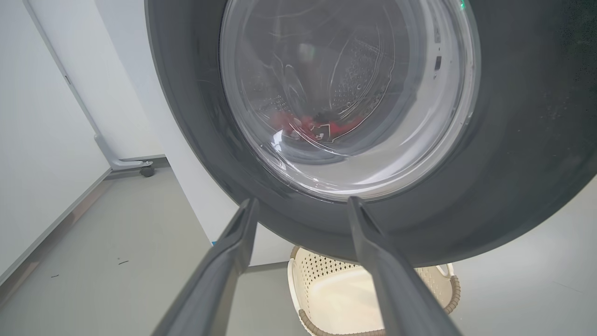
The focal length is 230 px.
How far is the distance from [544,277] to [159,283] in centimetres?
86.3

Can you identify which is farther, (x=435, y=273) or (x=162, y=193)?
(x=162, y=193)

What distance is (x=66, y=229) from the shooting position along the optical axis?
73.4 centimetres

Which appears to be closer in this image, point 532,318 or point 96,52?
point 532,318

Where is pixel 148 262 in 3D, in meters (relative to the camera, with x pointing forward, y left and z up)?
(0.601, 0.391, -0.266)

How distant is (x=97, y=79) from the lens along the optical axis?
0.783 meters

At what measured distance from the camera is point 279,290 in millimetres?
505

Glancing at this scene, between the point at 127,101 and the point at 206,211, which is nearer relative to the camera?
the point at 206,211

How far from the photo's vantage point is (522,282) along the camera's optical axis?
461 millimetres

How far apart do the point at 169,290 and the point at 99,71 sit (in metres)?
0.759

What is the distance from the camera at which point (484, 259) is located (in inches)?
20.24

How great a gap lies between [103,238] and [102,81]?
20.93 inches

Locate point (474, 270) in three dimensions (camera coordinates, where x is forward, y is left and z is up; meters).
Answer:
(0.495, -0.392, -0.241)

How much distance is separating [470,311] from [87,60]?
4.109 feet

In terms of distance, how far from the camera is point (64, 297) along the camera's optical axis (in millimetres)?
533

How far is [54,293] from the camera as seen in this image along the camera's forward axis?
0.545 m

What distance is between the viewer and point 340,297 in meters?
0.477
